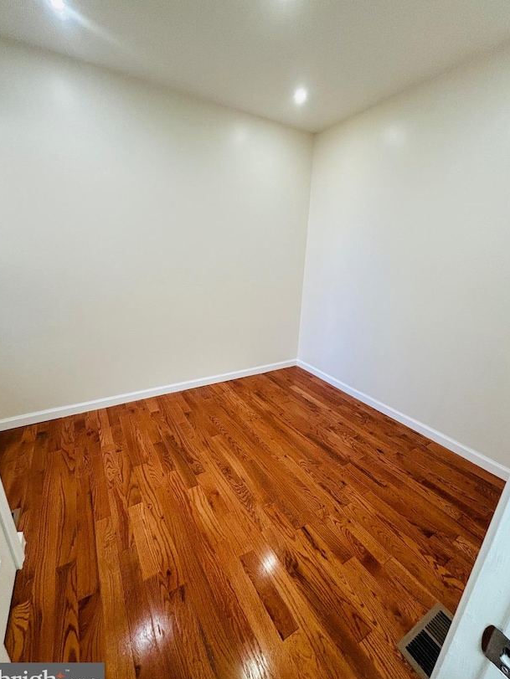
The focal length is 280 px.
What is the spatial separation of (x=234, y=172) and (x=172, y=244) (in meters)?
0.91

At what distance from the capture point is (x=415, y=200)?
216 cm

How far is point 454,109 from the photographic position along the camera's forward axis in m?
1.88

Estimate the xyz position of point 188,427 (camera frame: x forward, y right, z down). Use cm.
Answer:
(228, -54, 72)

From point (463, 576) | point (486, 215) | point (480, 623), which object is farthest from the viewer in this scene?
point (486, 215)

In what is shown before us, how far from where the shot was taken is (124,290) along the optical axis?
239cm

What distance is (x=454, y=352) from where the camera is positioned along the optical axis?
2.06m

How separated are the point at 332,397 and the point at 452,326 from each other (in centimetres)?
125

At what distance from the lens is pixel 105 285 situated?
2.31 m

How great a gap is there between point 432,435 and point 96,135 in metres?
3.43

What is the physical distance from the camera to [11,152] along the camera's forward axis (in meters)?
1.86

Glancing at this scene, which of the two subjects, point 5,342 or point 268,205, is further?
point 268,205

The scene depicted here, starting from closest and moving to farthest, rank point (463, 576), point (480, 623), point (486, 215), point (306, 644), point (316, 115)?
1. point (480, 623)
2. point (306, 644)
3. point (463, 576)
4. point (486, 215)
5. point (316, 115)

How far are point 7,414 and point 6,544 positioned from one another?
1.36m

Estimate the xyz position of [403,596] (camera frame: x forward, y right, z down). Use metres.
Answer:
(1.19, 0.64, 1.11)

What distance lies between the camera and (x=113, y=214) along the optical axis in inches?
87.3

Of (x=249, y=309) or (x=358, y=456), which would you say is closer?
(x=358, y=456)

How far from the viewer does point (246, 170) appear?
267 centimetres

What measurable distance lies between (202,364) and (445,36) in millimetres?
2878

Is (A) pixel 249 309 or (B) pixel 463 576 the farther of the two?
(A) pixel 249 309

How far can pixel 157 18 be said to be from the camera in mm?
1556

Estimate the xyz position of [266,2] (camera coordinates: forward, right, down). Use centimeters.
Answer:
(142, 6, -168)

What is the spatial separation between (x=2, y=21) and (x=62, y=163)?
67cm
